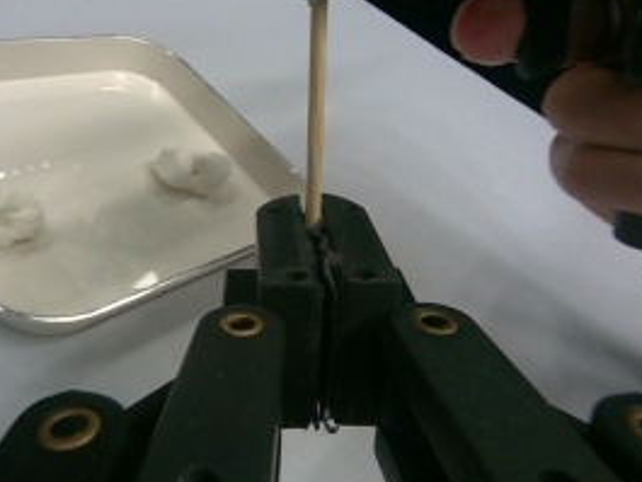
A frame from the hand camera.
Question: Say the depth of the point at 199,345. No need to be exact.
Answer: 7 centimetres.

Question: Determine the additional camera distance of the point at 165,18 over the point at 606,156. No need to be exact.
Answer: About 18 centimetres further away.

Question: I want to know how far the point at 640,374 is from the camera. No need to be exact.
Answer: Roughly 30 centimetres from the viewpoint.

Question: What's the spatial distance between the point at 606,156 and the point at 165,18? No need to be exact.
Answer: ~29 centimetres

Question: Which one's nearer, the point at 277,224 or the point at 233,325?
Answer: The point at 233,325.

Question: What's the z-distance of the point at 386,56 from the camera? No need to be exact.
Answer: It's roughly 46 centimetres from the lens.

